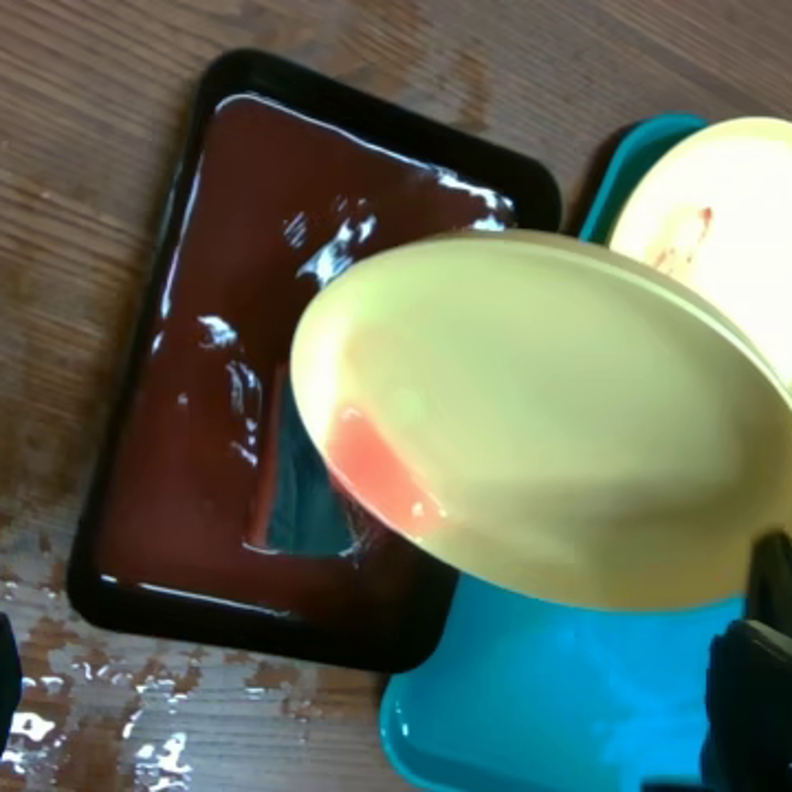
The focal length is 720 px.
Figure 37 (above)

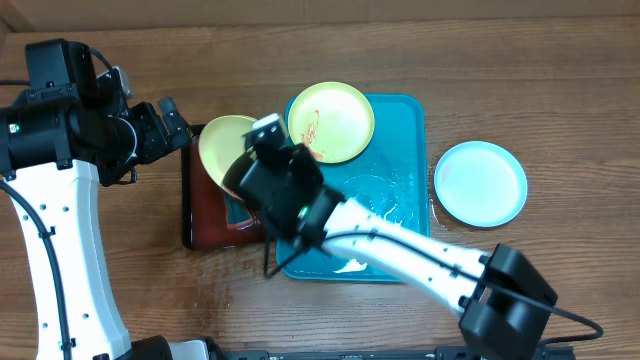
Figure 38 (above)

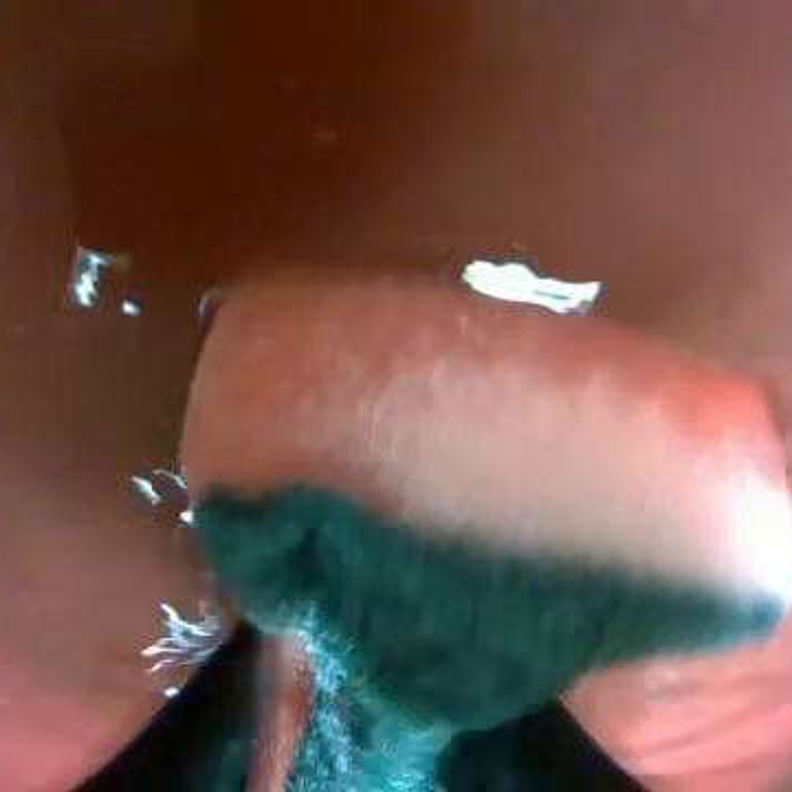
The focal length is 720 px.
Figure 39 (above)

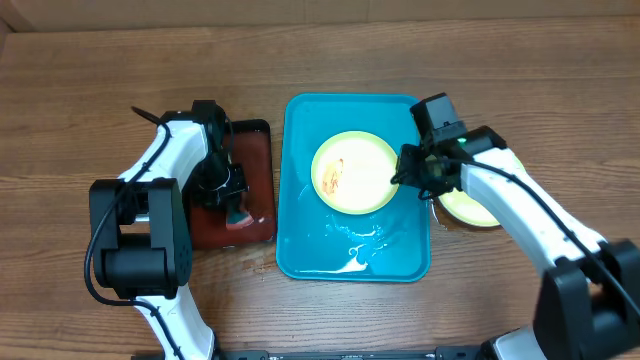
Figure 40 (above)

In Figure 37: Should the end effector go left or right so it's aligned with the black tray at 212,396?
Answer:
left
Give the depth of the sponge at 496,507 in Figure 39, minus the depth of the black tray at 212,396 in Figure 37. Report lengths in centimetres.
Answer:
-29
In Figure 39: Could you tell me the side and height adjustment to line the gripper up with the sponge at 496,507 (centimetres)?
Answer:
right by 1, up by 3
